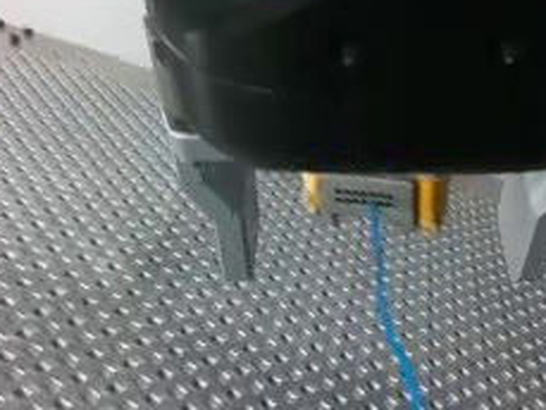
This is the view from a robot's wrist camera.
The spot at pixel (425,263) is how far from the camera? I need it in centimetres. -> 57.6 centimetres
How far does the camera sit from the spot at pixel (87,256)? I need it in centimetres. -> 47.9 centimetres
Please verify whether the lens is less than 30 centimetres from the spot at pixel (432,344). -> no
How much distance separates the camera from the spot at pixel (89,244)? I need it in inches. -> 19.3 inches
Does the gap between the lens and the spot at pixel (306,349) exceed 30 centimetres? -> yes
